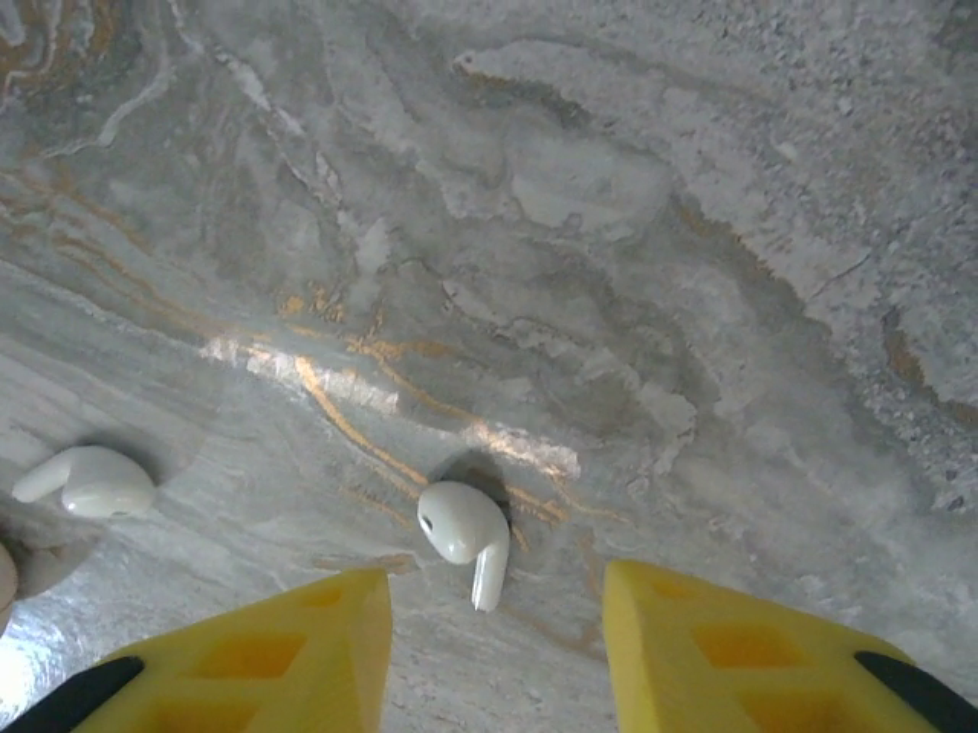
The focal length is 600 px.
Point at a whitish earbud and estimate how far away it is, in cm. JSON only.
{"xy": [107, 484], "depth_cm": 12.2}
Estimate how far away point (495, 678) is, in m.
0.14
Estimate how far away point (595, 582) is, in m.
0.13
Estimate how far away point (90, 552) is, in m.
0.14
